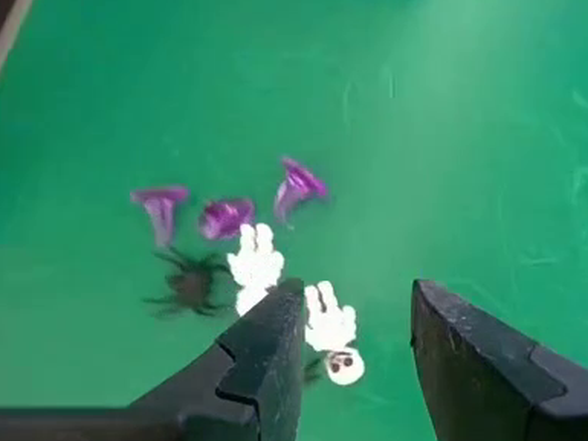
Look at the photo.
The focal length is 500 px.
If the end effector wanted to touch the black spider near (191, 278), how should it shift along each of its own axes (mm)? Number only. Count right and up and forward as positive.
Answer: -60, -31, 75
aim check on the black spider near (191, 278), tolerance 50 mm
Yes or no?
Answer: No
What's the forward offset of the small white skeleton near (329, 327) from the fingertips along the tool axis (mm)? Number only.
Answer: 56
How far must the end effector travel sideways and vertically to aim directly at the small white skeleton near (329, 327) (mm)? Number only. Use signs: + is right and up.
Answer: -8, -41
